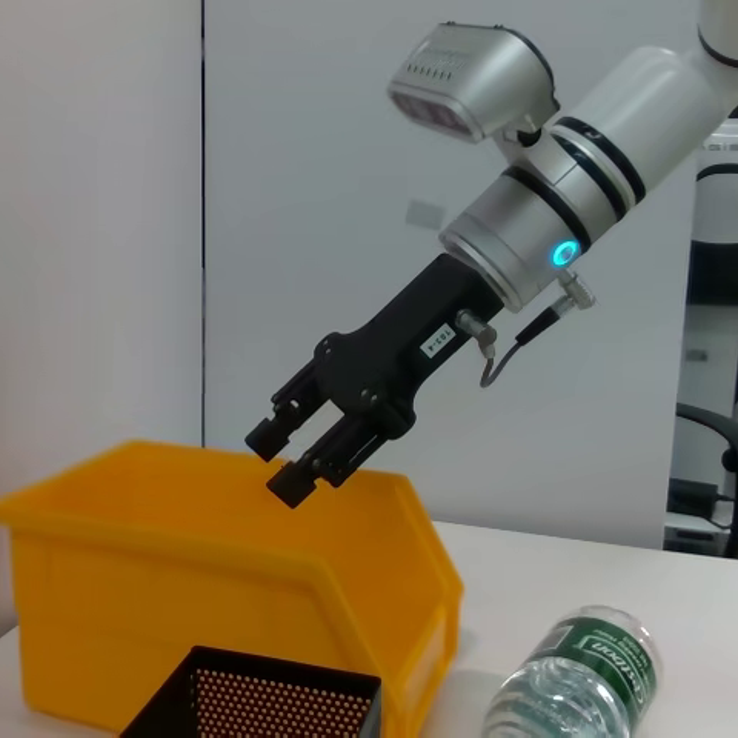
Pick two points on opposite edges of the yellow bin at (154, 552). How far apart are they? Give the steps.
True span ≈ 23.8 cm
Edges: (14, 584), (460, 594)
Span in the image = √((460 - 14)² + (594 - 584)²) = 446 px
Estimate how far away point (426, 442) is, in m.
0.816
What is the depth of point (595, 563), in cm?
71.9
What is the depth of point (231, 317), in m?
0.850
